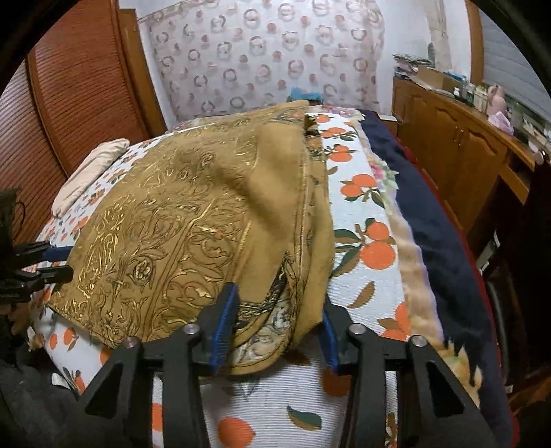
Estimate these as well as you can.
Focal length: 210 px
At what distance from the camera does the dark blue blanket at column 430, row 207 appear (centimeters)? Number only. 53.1
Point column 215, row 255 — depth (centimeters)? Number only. 13.7
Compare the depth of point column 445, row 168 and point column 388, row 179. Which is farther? point column 445, row 168
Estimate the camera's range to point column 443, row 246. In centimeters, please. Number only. 42.3
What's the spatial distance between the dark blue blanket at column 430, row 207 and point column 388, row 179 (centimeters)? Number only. 17.5
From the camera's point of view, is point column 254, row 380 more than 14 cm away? no
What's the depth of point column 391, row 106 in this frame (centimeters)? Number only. 154.8
